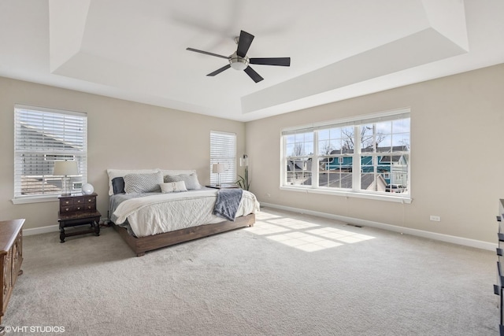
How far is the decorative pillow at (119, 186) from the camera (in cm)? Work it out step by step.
Edge pixels: (118, 176), (118, 194)
Physical size: about 34.1 cm
Size in pixels = 194 - 176 = 18 px
Focal length: about 230 px
Depth = focal length * physical size / size in pixels = 230 * 34.1 / 18 = 435.7 cm
